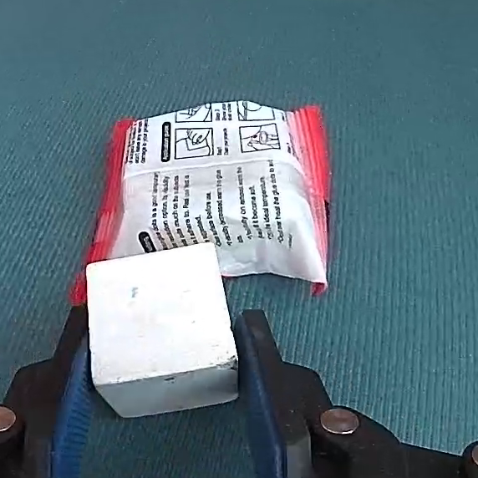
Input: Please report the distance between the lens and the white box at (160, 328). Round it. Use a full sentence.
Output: The camera sees the white box at (160, 328) at a depth of 4 inches.
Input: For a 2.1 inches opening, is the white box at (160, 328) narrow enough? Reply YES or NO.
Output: YES
